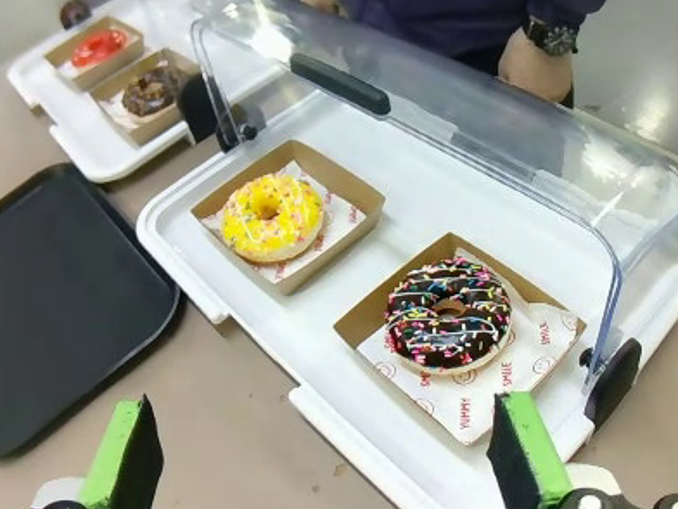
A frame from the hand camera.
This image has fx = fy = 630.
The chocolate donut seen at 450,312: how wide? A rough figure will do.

91 mm

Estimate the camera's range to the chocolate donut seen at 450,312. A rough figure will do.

444 mm

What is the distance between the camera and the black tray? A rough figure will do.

579 mm

